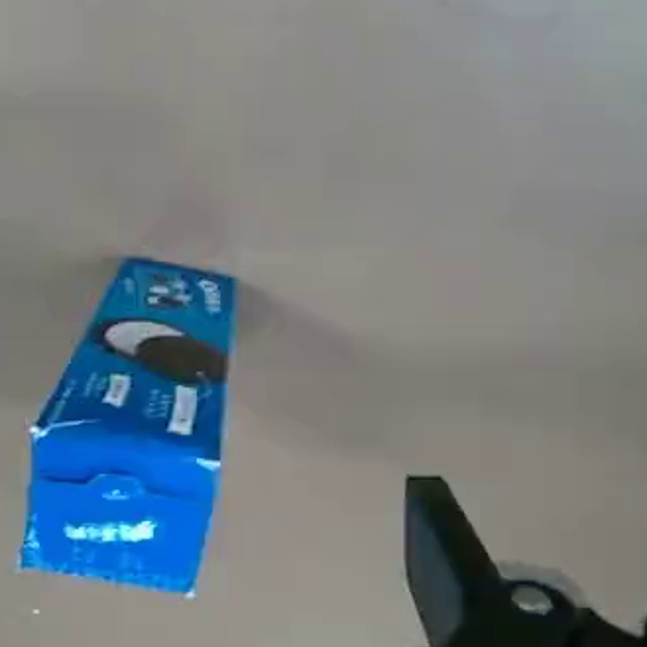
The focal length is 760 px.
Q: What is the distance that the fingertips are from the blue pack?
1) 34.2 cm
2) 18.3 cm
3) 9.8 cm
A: 3) 9.8 cm
